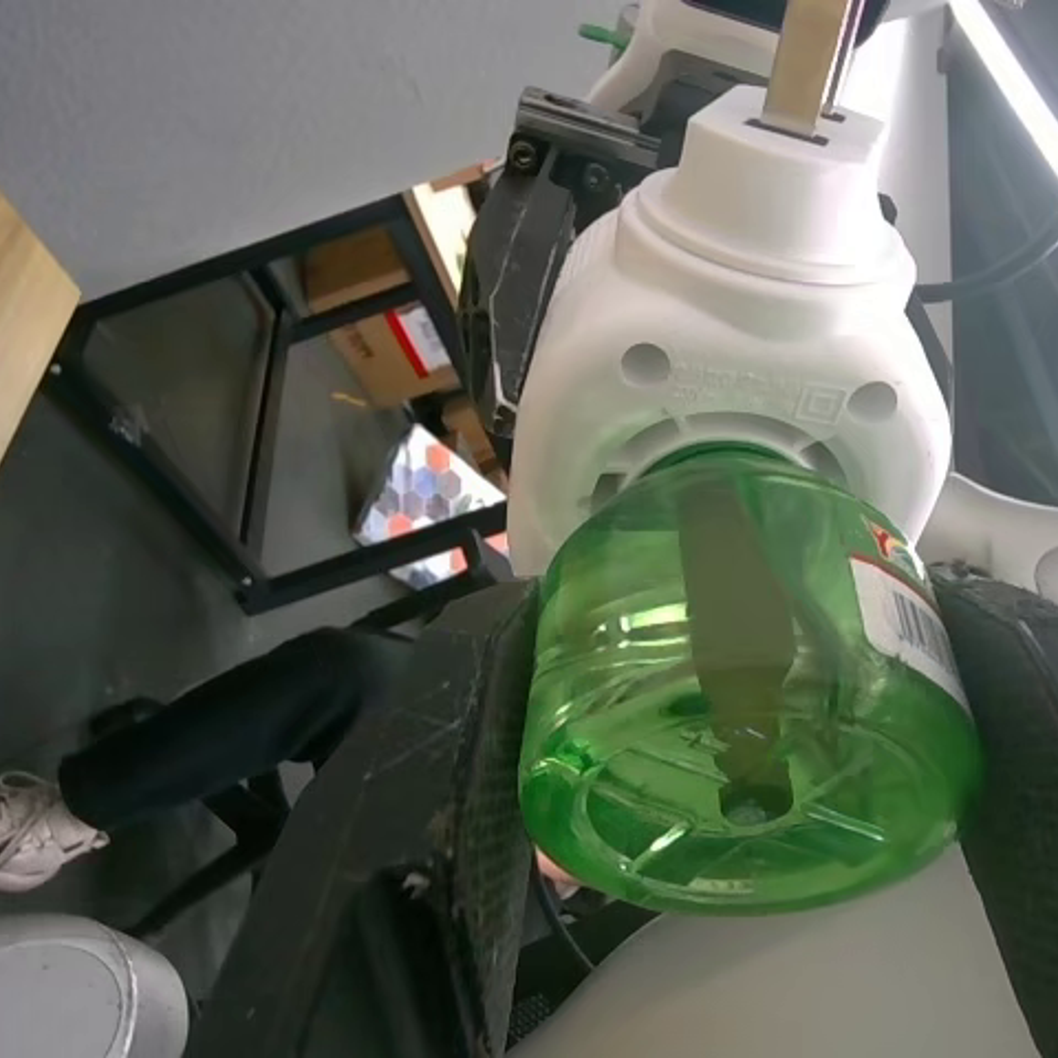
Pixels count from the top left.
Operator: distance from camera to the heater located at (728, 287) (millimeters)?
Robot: 89
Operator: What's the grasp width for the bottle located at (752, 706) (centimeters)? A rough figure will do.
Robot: 4
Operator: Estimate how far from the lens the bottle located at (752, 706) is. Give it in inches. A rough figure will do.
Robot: 3
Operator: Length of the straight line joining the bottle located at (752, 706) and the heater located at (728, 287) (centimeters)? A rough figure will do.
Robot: 4
